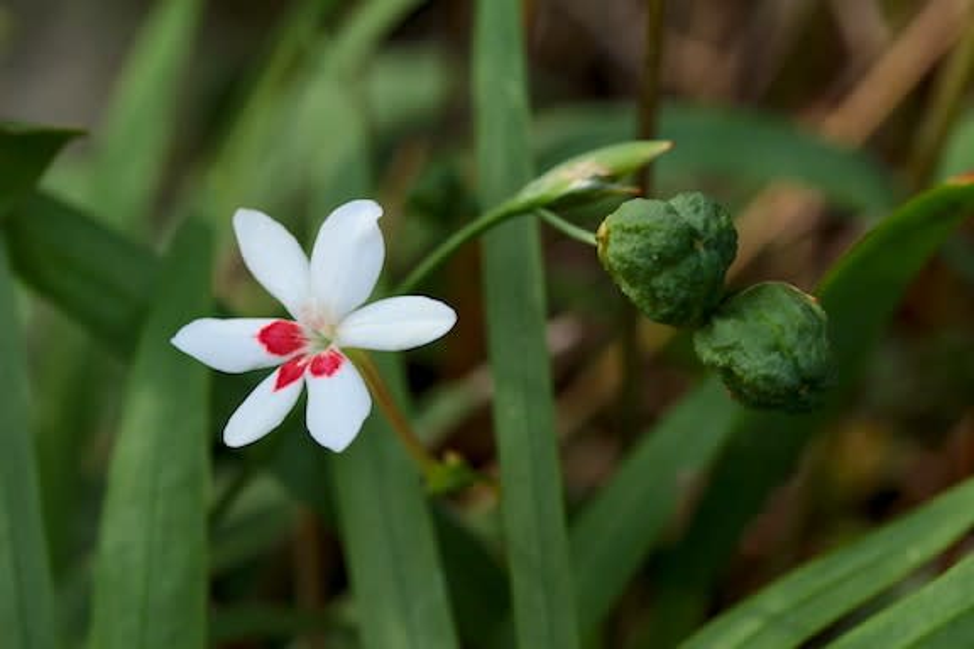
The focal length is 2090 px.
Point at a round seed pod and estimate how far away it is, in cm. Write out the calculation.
Pixel: (770, 347)
Opposite edges: (716, 311), (827, 386)
Span in pixels = sqrt((827 - 716)^2 + (386 - 311)^2) = 134 px
True span: about 1.1 cm
Depth = focal length * true span / span in pixels = 2090 * 1.1 / 134 = 17.2 cm
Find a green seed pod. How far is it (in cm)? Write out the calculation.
Pixel: (670, 256)
Opposite edges: (602, 222), (722, 283)
Span in pixels = sqrt((722 - 602)^2 + (283 - 222)^2) = 135 px
True span: about 1.1 cm
Depth = focal length * true span / span in pixels = 2090 * 1.1 / 135 = 17.0 cm
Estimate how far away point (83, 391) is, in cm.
26.8
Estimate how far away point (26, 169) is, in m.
0.208
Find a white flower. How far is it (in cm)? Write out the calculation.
Pixel: (311, 323)
Opposite edges: (234, 445), (379, 208)
Span in pixels = sqrt((379 - 234)^2 + (445 - 208)^2) = 278 px
True span: about 2.4 cm
Depth = focal length * true span / span in pixels = 2090 * 2.4 / 278 = 18.0 cm
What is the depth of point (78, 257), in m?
0.217
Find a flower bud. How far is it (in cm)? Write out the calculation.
Pixel: (589, 176)
Opposite edges: (506, 208), (672, 142)
Span in pixels = sqrt((672 - 506)^2 + (208 - 142)^2) = 179 px
True span: about 1.6 cm
Depth = focal length * true span / span in pixels = 2090 * 1.6 / 179 = 18.7 cm
